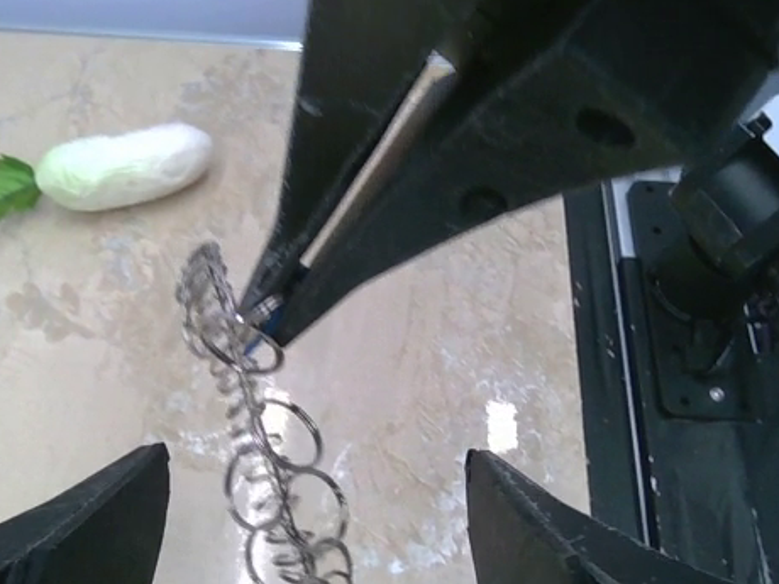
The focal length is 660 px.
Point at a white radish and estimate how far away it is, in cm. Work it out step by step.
Pixel: (97, 173)
Opposite edges: (36, 183), (210, 154)
Size in the image = √((210 − 36)² + (183 − 154)²) = 176 px
Actual size ≈ 12.7 cm
Distance = focal length × actual size ÷ size in the image = 660 × 12.7 ÷ 176 = 47.6 cm
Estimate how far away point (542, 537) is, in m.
0.09
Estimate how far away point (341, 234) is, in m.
0.13
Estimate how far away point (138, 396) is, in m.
0.45
